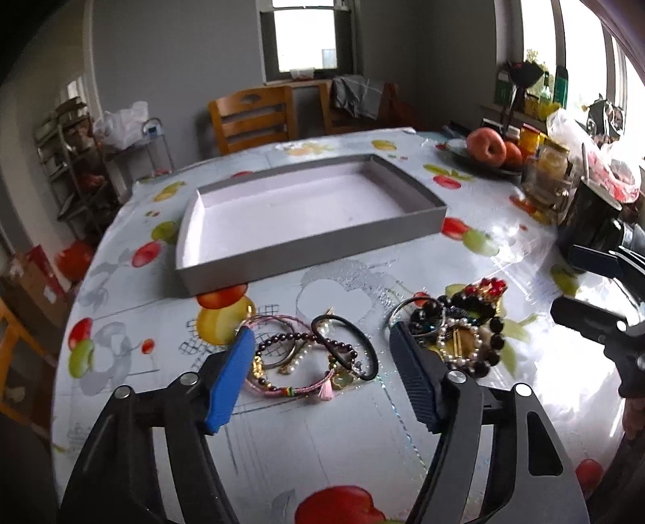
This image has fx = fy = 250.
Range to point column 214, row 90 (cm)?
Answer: About 91.6 cm.
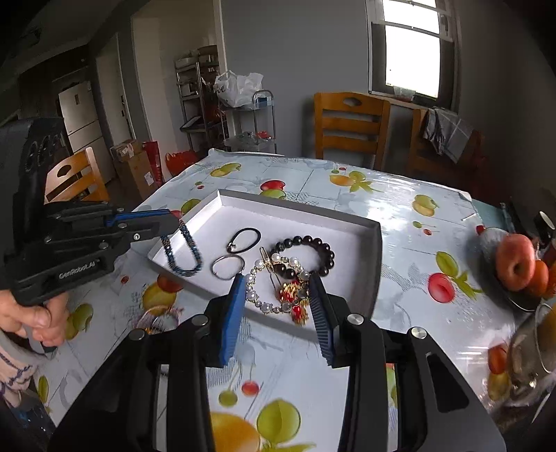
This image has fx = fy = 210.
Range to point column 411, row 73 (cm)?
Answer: About 78.8 cm.
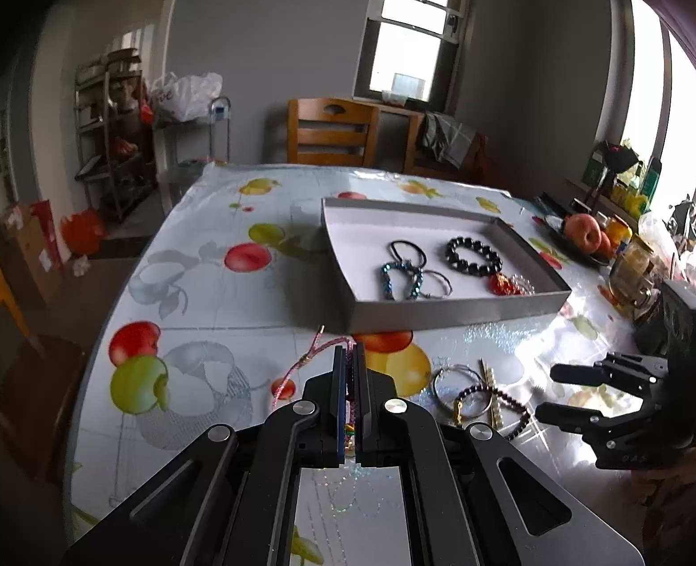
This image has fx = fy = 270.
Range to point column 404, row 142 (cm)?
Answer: About 114.7 cm.
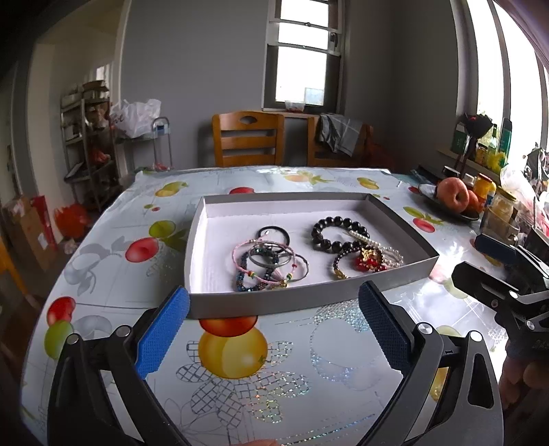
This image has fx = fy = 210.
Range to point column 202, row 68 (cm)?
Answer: About 90.8 cm.
